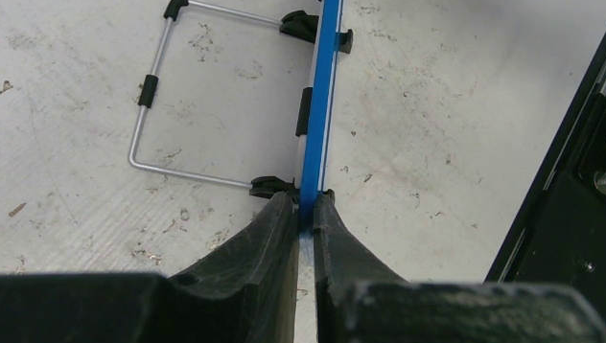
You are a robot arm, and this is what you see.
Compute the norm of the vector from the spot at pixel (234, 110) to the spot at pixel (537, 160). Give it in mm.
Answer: Roughly 343mm.
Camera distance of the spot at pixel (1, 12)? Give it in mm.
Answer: 319mm, roughly.
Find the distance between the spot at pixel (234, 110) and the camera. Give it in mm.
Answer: The depth is 359mm.
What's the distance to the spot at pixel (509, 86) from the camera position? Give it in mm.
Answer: It's 471mm away.
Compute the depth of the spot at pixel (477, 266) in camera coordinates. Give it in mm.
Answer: 404mm, roughly.
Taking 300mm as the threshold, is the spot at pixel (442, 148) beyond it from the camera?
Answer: Yes.
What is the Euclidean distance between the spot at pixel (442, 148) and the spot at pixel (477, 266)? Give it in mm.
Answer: Around 121mm, point to point.
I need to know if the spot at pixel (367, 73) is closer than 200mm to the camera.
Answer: No.
